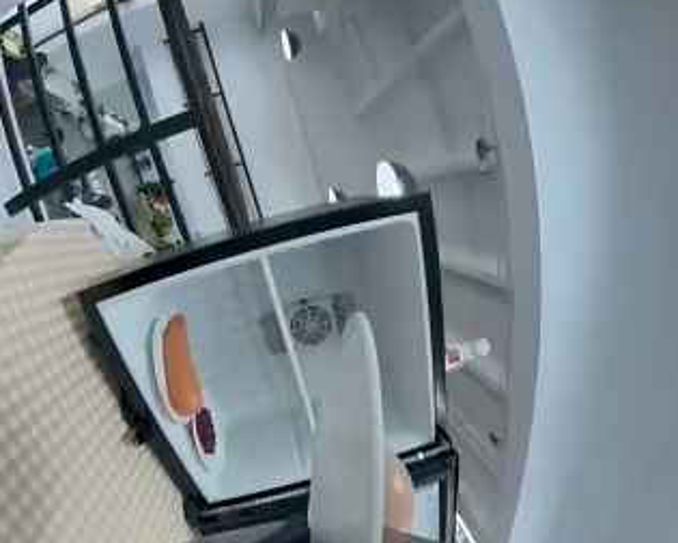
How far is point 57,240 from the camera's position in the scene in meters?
0.38

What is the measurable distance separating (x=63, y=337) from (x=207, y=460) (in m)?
0.31

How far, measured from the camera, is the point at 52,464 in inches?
8.91

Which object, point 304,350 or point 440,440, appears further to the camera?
point 304,350

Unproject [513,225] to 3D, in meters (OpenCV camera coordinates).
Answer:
(0.819, -0.245, 1.500)

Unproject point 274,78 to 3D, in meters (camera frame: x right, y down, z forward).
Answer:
(-0.776, -2.526, 4.084)

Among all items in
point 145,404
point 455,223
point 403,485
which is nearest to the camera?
point 403,485

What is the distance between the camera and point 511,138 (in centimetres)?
136.5

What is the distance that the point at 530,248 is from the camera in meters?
1.42

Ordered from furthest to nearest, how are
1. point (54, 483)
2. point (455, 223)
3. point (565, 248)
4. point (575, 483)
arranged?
point (455, 223)
point (575, 483)
point (565, 248)
point (54, 483)

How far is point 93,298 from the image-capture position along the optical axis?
344 millimetres

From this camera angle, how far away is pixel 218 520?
0.41 metres

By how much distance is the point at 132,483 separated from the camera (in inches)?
13.15

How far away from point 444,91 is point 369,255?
121.70 inches

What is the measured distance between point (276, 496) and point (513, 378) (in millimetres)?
1678

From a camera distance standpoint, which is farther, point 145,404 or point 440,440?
point 440,440

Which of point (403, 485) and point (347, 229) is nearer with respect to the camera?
point (403, 485)

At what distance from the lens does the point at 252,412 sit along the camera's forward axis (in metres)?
0.64

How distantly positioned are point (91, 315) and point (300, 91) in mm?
4511

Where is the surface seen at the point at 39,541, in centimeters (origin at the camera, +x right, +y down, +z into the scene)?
(-28.2, 23.3, 15.9)

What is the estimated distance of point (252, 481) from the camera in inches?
18.26

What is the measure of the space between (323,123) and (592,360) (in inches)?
155.54

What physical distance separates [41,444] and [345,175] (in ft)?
14.48
